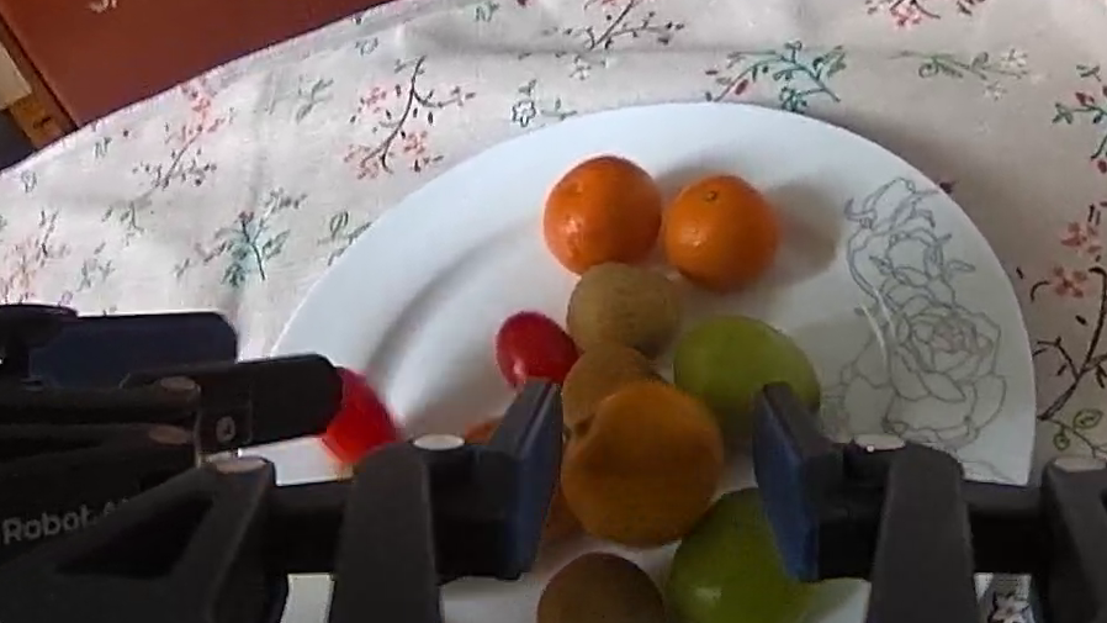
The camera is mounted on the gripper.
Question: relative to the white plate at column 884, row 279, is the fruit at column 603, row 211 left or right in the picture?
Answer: left

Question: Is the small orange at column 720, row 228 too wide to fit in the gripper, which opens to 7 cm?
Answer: no

